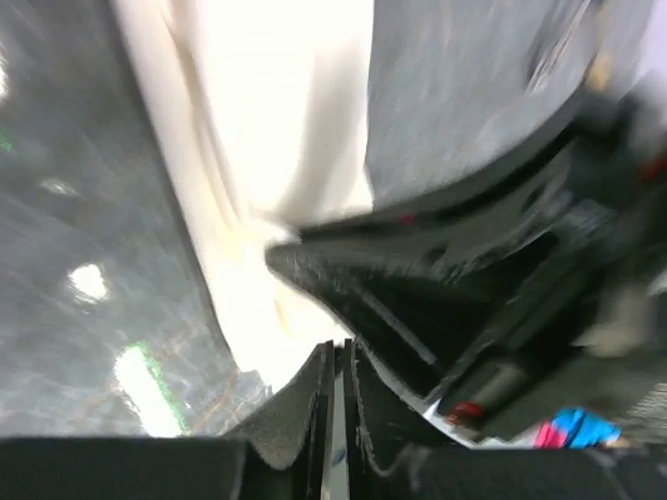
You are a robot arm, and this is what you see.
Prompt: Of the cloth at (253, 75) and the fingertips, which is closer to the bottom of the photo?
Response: the fingertips

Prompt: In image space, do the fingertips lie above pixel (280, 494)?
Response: yes

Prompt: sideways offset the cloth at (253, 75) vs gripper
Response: left by 2.9cm

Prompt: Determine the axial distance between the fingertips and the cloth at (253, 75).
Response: 8.5cm

